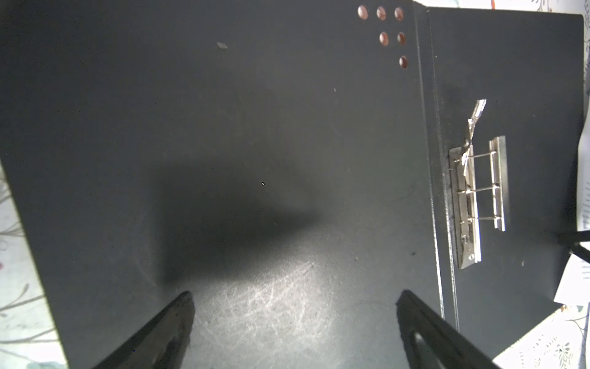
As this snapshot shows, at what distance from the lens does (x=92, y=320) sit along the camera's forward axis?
0.343 feet

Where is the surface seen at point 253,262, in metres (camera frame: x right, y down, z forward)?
(-0.026, 0.046, 0.129)

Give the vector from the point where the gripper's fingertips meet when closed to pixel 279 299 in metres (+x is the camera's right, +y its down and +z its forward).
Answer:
(-0.010, 0.020, 0.041)

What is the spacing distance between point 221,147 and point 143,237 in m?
0.061

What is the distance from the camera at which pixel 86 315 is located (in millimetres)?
104

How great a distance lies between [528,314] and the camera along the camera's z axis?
23.0cm

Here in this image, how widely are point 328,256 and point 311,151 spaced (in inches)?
2.74

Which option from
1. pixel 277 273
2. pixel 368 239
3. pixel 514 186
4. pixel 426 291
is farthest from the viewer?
pixel 514 186

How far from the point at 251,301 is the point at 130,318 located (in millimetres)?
63

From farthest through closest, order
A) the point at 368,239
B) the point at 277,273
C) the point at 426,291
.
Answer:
the point at 426,291 > the point at 368,239 > the point at 277,273

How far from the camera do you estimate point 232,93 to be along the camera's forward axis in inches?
4.75

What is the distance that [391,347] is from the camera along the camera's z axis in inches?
6.59

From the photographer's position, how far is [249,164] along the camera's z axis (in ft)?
0.412

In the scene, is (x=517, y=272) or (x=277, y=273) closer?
(x=277, y=273)

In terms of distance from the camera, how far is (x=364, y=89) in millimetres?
148

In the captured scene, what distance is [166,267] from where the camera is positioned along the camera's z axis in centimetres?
11.4

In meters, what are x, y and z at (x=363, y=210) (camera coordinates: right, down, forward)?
(0.049, 0.019, 0.152)

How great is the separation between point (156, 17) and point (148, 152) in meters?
0.066

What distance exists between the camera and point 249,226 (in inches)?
5.01

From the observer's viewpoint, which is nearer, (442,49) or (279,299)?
(279,299)

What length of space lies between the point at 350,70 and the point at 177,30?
0.351ft

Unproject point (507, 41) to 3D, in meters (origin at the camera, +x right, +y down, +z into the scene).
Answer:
(0.204, -0.128, 0.199)

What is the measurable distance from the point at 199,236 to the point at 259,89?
8.8cm

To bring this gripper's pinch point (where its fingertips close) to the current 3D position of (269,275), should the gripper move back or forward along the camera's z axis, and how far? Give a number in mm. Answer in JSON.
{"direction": "forward", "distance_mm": 38}

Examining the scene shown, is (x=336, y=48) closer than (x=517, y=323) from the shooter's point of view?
Yes

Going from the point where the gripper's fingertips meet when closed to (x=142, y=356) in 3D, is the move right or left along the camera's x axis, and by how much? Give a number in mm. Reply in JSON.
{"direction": "left", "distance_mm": 47}

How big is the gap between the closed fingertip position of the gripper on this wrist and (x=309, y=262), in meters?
0.048
